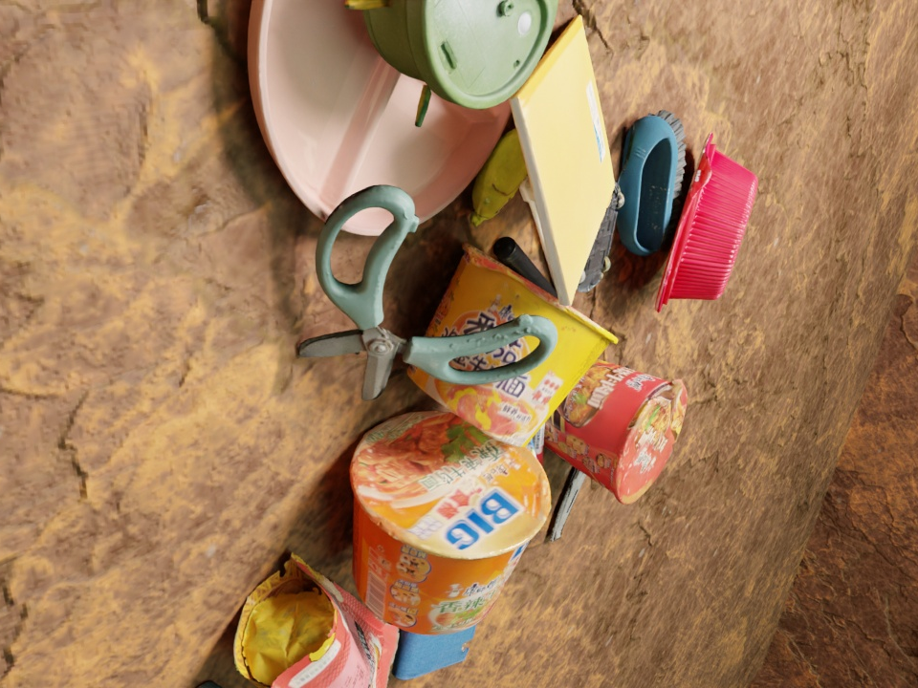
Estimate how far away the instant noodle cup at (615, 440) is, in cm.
91.4
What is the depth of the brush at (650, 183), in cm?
83.2
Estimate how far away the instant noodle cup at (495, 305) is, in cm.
66.4
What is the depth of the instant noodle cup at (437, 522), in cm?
67.5
